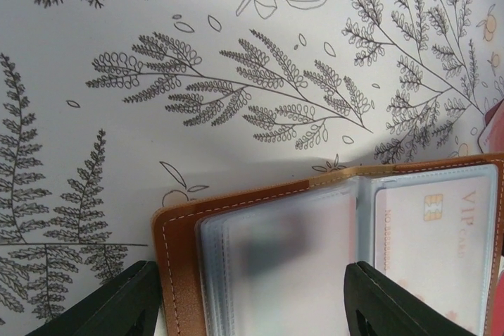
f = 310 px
Operator: To bring the card holder seen at column 195, row 236 to the white VIP card seen at column 433, row 220, is the motion to the right or to the left in the image?
Robot: right
Operator: Should the gripper move down or up in the image if it needs to close in on the card holder seen at column 195, row 236?
Robot: up
